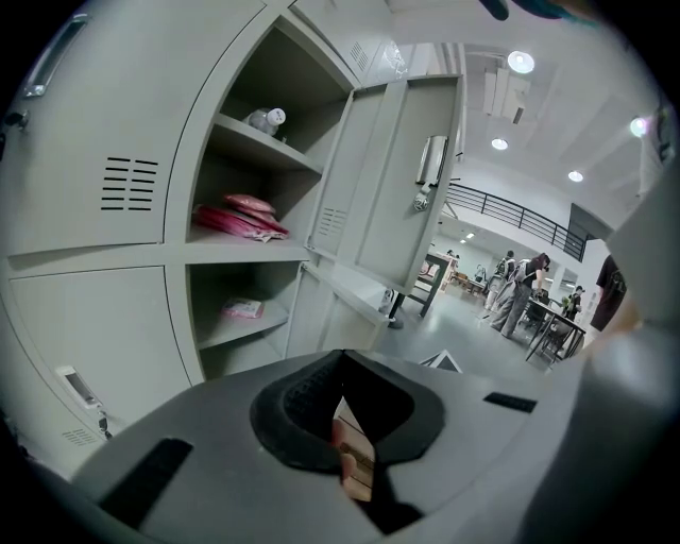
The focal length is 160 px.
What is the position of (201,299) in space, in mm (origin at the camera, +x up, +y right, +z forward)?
(-91, -443, 412)

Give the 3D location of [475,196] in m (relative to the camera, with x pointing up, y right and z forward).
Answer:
(2.454, 4.420, 4.051)

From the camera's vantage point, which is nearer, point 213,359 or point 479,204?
point 213,359

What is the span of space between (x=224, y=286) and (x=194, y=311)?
189 mm

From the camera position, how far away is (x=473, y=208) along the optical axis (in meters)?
4.29

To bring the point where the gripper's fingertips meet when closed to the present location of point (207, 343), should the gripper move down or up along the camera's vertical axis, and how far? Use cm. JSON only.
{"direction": "down", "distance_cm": 11.9}

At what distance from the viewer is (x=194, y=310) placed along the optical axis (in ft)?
1.17

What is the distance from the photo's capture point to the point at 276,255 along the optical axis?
319mm

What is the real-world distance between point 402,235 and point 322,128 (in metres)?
0.42

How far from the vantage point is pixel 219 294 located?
47.0cm

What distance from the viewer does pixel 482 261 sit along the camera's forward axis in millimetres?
3713

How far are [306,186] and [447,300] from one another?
3.39 meters

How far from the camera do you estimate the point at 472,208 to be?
431.5 cm

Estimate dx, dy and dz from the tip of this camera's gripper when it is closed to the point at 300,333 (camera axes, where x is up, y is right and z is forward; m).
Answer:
(-0.117, -0.118, 0.304)

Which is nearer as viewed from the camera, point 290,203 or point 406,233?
point 406,233

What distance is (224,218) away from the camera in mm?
300

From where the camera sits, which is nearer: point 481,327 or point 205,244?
point 205,244

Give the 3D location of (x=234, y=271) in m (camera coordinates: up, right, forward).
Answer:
(-0.003, -0.469, 0.633)

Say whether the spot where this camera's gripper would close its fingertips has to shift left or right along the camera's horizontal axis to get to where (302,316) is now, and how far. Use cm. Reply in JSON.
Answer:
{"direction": "left", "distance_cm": 10.8}

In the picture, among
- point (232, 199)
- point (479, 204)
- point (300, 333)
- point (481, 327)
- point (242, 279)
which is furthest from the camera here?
point (479, 204)

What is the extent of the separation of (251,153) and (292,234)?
0.820 feet

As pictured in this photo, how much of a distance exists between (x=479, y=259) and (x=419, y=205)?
528.2 cm

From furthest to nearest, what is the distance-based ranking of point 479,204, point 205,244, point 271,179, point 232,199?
point 479,204 → point 271,179 → point 232,199 → point 205,244

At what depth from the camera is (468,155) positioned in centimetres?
357.5

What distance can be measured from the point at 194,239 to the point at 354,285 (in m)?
0.46

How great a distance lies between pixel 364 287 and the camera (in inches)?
24.99

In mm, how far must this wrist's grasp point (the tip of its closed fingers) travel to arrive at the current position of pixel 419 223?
207
